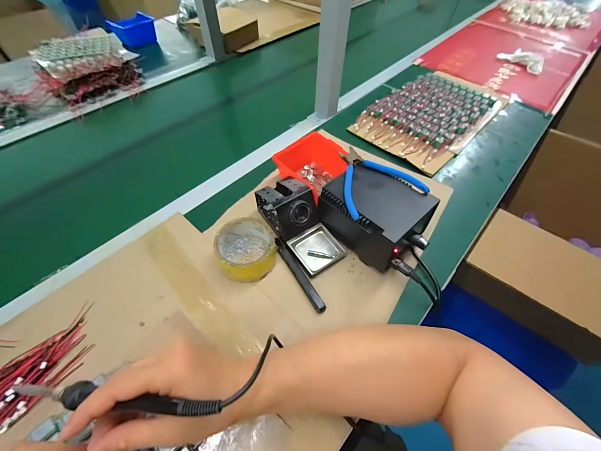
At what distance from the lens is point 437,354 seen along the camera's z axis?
0.283 metres

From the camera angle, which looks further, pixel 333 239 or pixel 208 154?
pixel 208 154

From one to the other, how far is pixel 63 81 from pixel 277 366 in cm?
82.7

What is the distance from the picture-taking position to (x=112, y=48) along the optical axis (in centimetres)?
75.1

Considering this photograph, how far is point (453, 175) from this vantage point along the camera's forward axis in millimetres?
562

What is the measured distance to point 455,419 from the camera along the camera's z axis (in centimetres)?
25.7

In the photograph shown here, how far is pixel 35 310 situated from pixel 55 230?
326 millimetres

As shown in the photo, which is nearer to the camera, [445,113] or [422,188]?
[422,188]

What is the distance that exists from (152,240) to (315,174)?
31.0cm

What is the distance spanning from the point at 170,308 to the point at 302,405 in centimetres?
22.3

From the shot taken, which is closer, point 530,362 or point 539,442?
point 539,442

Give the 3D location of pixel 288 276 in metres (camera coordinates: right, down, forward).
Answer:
(-0.018, 0.077, 0.409)

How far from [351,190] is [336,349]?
0.216 meters

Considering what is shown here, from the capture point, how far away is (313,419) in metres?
0.308

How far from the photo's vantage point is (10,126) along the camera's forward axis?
62.9cm

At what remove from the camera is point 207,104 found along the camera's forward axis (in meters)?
0.874

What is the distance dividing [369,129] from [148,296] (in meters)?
0.529

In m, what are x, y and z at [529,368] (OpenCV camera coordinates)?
(0.641, 0.401, 0.756)

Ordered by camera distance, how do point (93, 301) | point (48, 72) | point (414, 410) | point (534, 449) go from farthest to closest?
1. point (48, 72)
2. point (93, 301)
3. point (414, 410)
4. point (534, 449)

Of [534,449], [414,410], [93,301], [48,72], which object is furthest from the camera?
[48,72]

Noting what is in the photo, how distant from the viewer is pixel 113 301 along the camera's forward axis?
1.244ft

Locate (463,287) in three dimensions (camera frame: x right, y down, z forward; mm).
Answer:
(501, 191, 831)

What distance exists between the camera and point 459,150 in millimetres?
595
